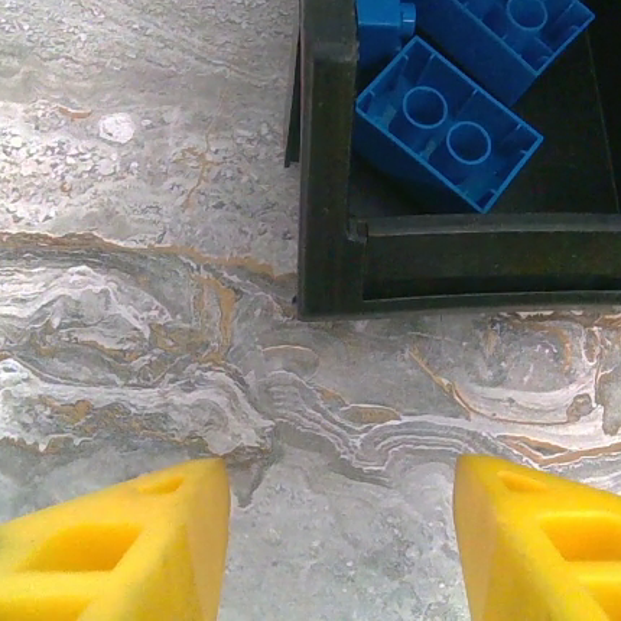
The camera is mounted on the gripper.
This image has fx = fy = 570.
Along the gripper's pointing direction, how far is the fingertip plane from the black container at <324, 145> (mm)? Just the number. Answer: 42
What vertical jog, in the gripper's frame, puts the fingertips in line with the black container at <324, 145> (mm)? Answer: up 47
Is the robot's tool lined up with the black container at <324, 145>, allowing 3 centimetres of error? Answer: no
